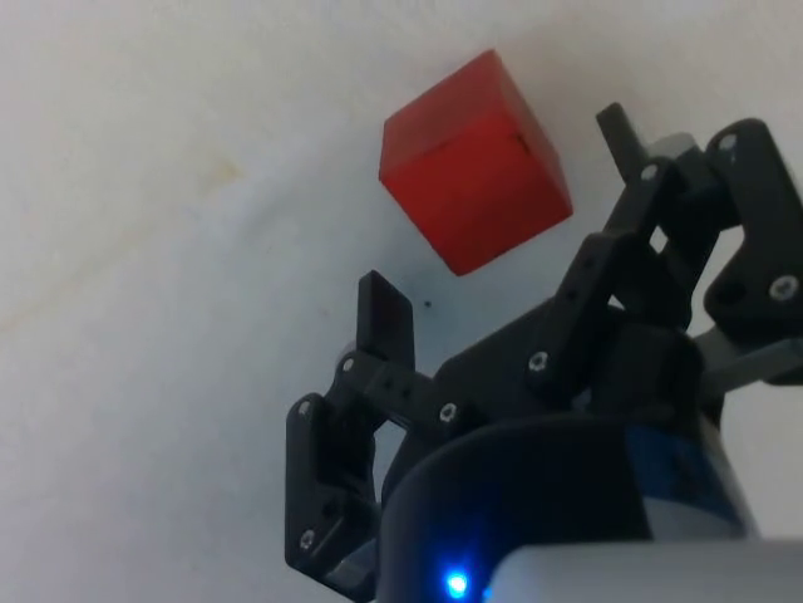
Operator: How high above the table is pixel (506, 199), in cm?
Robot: 5.1 cm
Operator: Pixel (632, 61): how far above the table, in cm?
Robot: 0.0 cm
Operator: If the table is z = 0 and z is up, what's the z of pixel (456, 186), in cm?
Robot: 5.1 cm
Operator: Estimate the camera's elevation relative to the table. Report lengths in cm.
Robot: 28.3 cm
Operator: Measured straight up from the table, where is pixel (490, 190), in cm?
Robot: 5.2 cm
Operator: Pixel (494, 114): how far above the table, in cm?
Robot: 5.3 cm
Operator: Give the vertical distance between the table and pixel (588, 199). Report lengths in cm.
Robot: 0.0 cm
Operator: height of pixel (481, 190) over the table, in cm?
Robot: 5.2 cm
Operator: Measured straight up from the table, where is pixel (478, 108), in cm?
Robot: 4.6 cm
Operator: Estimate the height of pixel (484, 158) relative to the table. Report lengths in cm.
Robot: 5.3 cm
